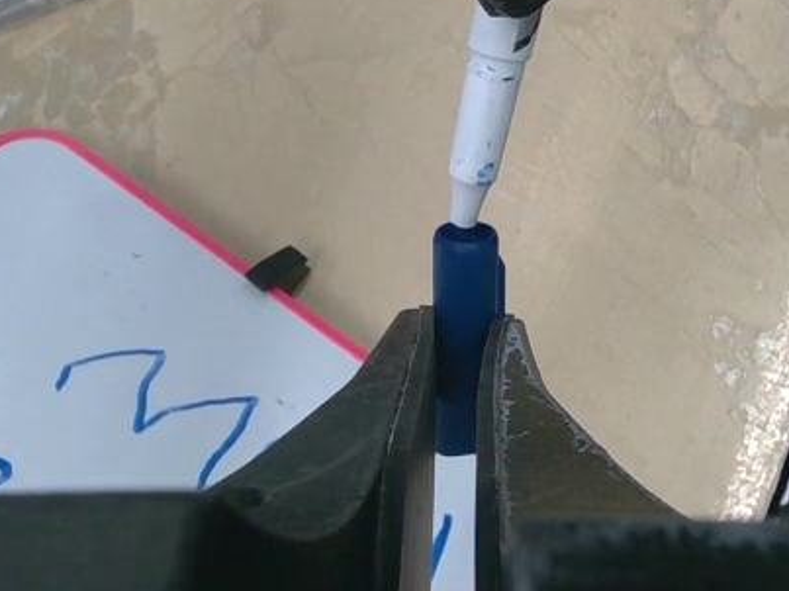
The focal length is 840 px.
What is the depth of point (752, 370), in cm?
43.1
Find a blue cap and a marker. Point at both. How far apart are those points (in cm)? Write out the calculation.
Blue cap: pixel (468, 272), depth ~ 13.7 cm
Marker: pixel (504, 34), depth ~ 11.6 cm
Difference in the image plane ~ 3.5 cm
Depth difference = 13.7 - 11.6 = 2.1 cm
Distance = sqrt(difference in the image plane**2 + depth difference**2) = sqrt(3.5**2 + 2.1**2) = 4.1 cm
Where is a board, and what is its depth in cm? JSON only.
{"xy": [2, 337], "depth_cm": 34.4}
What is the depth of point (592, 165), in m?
0.46
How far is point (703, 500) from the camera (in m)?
0.41
